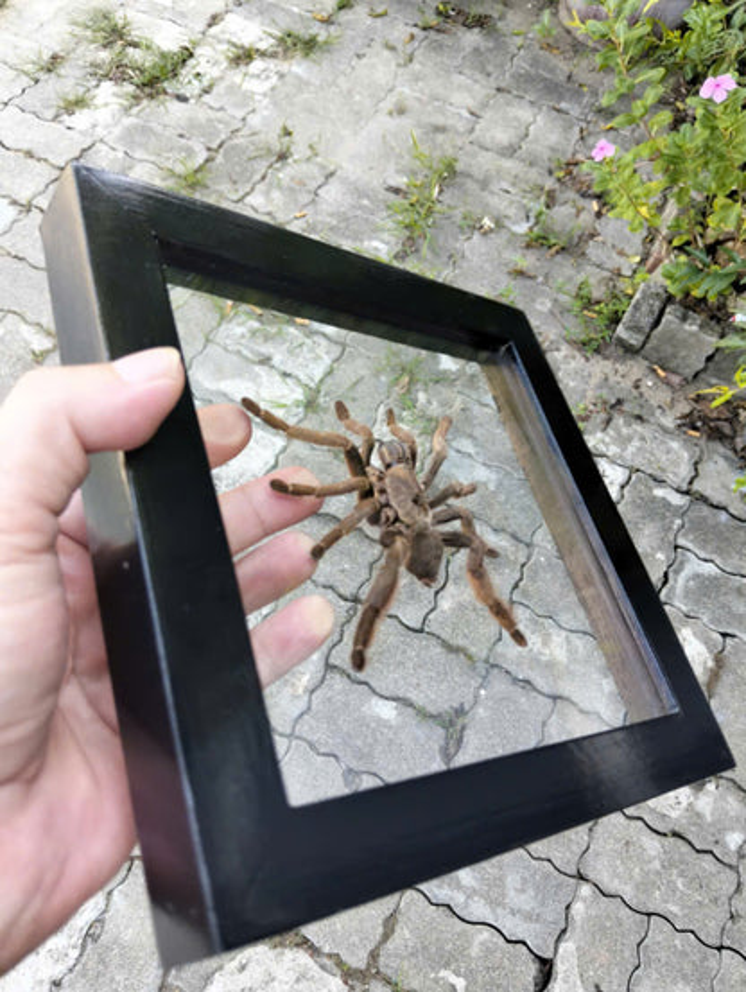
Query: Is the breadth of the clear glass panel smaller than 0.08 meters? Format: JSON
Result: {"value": false}
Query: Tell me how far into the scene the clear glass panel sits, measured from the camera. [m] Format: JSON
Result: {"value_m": 0.301}
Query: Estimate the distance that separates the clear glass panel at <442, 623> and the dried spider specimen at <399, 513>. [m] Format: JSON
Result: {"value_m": 0.060}
